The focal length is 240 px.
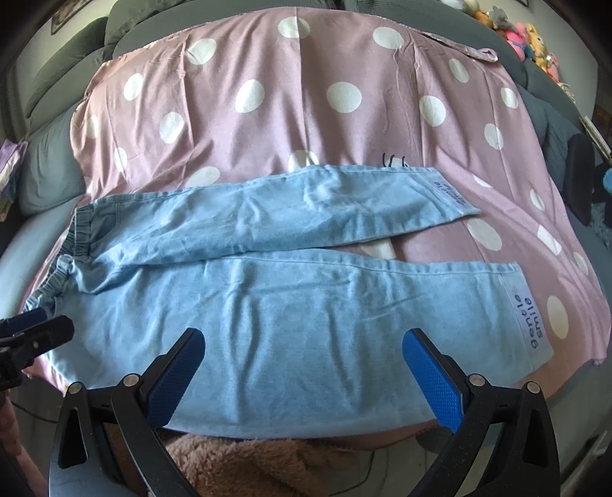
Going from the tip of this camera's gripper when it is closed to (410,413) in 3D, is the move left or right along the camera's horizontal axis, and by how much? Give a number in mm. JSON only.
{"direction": "right", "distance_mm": 89}

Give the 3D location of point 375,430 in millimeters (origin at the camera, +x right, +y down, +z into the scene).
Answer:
(58, 138, 152)

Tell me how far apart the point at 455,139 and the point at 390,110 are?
16.2 centimetres

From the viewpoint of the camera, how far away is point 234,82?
1.150 ft

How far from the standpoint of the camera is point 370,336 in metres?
0.201

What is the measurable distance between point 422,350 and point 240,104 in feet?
1.534

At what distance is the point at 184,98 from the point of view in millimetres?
357

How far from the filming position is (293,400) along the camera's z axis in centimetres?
16.5

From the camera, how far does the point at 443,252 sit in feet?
0.875

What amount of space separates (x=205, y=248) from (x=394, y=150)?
37.2 cm

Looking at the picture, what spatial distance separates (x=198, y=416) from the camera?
14.8 cm

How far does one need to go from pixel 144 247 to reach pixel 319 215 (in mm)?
211

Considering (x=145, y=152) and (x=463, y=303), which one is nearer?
(x=463, y=303)

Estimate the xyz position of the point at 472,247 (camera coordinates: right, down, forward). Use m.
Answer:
(0.229, -0.020, 0.267)

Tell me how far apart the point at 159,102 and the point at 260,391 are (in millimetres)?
567

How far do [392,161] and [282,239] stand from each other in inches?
11.35

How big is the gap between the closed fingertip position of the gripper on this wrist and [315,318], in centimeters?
8.3

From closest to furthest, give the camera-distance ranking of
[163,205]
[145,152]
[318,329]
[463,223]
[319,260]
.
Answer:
[318,329], [319,260], [463,223], [163,205], [145,152]

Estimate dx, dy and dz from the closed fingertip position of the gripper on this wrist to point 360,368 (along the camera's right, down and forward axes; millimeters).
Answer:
(45, 54, 54)

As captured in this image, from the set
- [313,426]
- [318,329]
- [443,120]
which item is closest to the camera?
[313,426]

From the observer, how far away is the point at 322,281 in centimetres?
23.5

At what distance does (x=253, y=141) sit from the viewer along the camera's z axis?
1.270ft

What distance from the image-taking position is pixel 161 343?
0.186m

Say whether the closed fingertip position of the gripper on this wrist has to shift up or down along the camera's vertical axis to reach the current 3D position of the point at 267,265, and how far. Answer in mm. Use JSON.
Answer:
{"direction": "up", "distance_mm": 33}

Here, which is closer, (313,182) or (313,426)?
(313,426)

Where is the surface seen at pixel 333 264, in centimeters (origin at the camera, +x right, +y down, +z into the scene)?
(2.9, 0.3, 24.8)

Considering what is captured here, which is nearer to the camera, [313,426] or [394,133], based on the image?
[313,426]
